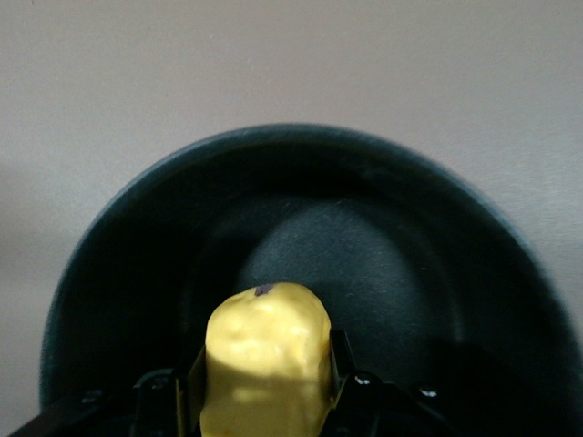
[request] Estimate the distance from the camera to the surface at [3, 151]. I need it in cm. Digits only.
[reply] 21.6
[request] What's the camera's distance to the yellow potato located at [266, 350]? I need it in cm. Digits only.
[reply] 13.6
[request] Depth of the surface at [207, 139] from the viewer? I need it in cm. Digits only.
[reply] 10.5
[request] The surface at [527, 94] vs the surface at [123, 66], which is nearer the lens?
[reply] surface at [527, 94]
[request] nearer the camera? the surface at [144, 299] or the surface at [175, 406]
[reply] surface at [175, 406]
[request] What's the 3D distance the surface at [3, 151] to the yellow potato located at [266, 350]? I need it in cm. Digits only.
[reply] 20.9
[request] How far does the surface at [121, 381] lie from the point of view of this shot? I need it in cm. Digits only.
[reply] 15.2
